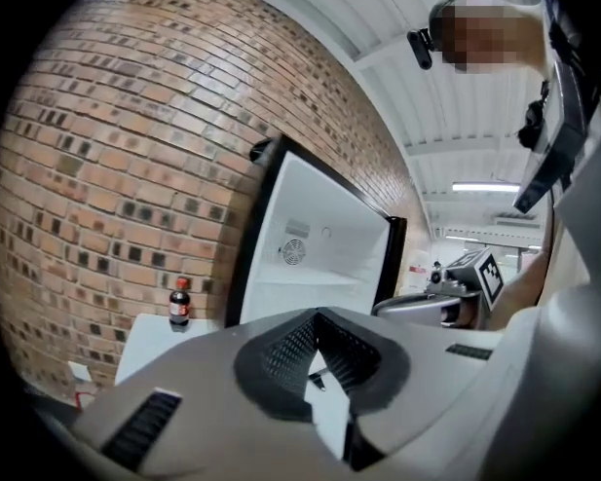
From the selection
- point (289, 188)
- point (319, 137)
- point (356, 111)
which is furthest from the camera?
point (356, 111)

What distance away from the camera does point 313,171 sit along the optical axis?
0.729 feet

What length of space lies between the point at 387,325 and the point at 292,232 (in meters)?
0.402

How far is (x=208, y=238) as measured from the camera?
437 millimetres

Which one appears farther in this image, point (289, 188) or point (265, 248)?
point (265, 248)

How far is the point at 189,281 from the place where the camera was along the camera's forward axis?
0.411 m

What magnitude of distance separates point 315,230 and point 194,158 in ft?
1.514

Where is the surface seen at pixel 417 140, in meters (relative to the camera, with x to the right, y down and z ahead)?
(1.627, -1.414, 1.438)

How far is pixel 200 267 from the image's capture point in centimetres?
42.8

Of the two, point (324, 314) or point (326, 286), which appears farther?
point (326, 286)

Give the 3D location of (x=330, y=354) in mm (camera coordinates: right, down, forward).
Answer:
(20, 81, 87)

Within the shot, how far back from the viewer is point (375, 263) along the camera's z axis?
414 millimetres

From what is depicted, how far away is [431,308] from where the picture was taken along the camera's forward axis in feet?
0.377

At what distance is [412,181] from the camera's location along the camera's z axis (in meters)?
1.838

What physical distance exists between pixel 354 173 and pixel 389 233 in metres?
0.598

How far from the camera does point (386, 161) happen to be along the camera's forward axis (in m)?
1.152

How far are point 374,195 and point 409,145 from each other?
1563 mm

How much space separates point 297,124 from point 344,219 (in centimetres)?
50.0

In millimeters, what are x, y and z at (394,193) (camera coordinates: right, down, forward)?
(1011, -508, 1348)

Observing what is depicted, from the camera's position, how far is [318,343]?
0.101 m

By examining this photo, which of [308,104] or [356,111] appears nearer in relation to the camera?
[308,104]

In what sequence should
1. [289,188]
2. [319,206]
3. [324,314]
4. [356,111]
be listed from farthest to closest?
[356,111] → [319,206] → [289,188] → [324,314]

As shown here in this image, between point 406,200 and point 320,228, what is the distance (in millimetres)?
1859
